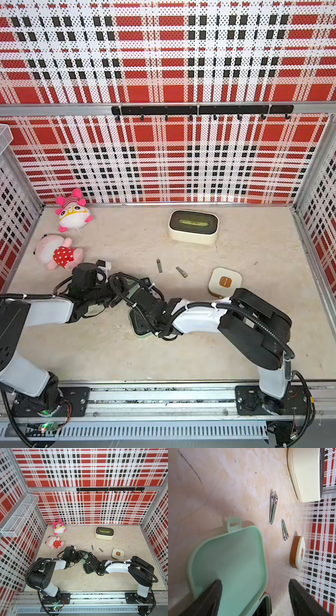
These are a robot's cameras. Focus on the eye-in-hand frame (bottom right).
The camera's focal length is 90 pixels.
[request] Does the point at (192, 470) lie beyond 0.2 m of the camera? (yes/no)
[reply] No
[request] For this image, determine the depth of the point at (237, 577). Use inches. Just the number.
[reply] 4.9
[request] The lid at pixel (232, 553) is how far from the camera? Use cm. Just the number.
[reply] 11.5
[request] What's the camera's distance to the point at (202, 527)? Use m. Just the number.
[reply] 0.087
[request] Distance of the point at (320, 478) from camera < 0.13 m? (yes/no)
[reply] No
